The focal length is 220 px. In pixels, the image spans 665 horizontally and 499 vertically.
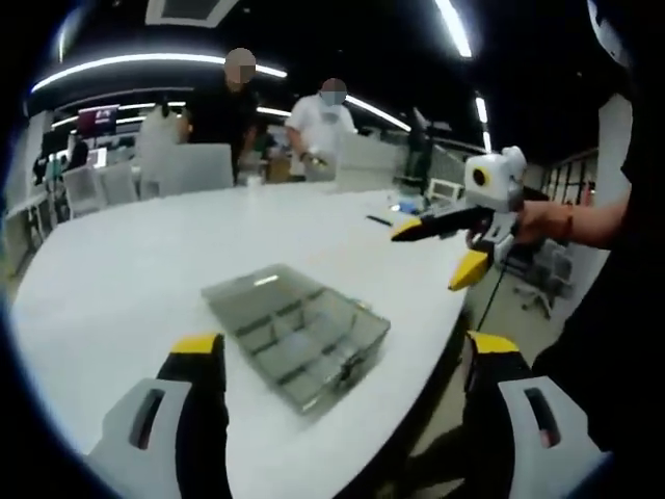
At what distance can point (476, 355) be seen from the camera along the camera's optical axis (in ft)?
0.251

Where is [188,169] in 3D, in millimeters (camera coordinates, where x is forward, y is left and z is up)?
(947, 837, 393)

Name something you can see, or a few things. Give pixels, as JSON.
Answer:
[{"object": "clear plastic compartment box", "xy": [301, 337]}, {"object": "white table", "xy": [125, 259]}]

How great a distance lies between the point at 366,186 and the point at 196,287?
4.290 ft

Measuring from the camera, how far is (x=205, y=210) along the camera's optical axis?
2.336 ft

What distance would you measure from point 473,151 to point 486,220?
550.7 cm

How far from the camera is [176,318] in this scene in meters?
0.252

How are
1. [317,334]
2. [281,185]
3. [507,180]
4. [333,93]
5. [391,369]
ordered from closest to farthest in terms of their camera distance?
[507,180] → [391,369] → [317,334] → [281,185] → [333,93]

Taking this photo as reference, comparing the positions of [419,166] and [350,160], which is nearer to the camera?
[350,160]

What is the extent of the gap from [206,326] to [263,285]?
126 mm

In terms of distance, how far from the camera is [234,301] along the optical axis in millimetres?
296

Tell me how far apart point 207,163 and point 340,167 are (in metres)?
0.776

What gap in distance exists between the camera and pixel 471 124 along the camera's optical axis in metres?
4.079

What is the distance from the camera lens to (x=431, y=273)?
51.4 cm

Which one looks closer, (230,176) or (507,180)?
(507,180)

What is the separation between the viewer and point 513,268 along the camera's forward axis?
250.6 cm

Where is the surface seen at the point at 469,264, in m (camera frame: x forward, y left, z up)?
(0.191, -0.125, -0.022)

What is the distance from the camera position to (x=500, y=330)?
1.450 m
